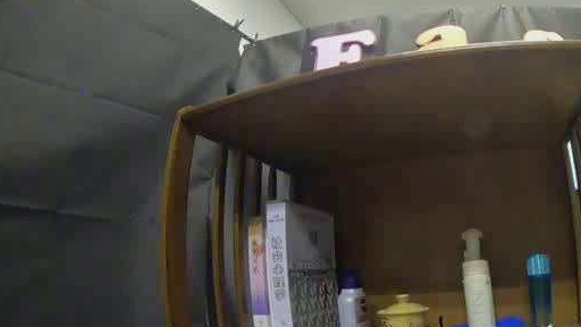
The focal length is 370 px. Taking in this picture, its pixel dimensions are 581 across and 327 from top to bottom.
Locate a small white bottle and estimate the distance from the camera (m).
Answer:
(354, 311), 0.509 m

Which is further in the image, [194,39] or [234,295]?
[194,39]

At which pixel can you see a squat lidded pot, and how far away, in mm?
[403,319], 470 mm

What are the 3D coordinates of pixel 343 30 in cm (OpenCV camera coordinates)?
(16.7, -66.8, 153.7)

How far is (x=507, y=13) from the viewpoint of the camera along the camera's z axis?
4.013 ft

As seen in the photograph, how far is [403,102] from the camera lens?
46.5cm

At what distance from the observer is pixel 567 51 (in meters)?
0.291

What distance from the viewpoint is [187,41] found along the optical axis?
1.404 meters

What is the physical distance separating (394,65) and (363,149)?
277 millimetres

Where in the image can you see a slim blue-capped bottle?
(540,291)

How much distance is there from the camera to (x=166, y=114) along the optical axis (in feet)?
4.084

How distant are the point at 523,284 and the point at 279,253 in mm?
410

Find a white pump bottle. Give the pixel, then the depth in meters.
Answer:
(479, 288), 0.462 meters

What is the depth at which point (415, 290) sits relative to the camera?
594 millimetres

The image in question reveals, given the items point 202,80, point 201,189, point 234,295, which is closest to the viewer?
point 234,295

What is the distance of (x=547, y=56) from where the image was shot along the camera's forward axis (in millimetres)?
308

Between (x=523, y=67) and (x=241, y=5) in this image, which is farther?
(x=241, y=5)

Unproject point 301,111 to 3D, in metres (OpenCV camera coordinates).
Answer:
(0.011, -0.080, 0.508)

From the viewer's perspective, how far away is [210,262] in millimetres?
1125

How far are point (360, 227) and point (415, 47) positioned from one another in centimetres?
97.9

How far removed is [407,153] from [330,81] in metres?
0.292
